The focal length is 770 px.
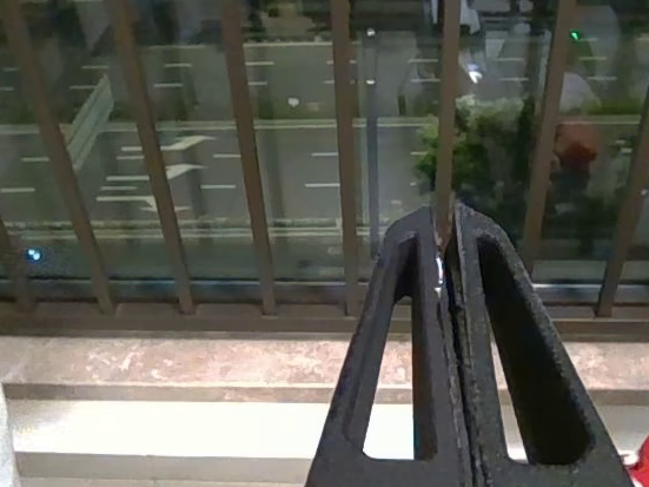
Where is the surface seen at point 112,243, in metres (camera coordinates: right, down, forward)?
(-0.317, 0.000, 1.164)

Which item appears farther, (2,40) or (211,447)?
(211,447)

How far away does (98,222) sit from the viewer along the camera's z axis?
1.135 m

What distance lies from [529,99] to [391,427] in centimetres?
54.9

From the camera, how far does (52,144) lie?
3.367 feet

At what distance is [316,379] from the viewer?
1.149 meters

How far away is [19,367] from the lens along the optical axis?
1.207 meters

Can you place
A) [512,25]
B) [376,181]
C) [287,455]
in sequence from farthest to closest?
[287,455], [376,181], [512,25]

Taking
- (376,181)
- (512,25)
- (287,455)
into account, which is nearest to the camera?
(512,25)

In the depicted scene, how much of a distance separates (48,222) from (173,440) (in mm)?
423

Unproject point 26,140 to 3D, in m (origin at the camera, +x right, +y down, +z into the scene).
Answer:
(-0.396, -0.136, 1.043)

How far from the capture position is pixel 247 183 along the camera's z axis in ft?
3.405

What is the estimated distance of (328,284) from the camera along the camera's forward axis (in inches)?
46.68

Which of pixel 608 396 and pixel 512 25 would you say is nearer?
pixel 512 25

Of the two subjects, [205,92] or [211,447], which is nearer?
[205,92]

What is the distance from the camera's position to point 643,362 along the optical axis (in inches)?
44.51

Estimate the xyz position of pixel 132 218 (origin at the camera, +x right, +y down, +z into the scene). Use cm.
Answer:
(-27.7, -3.6, 112.6)

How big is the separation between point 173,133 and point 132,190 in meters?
0.124

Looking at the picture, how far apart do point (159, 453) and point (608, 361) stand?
753mm

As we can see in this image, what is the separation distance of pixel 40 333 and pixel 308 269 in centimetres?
44.7

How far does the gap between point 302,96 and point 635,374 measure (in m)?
0.646

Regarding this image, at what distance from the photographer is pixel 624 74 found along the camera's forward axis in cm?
90.4

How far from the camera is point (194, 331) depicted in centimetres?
121.0
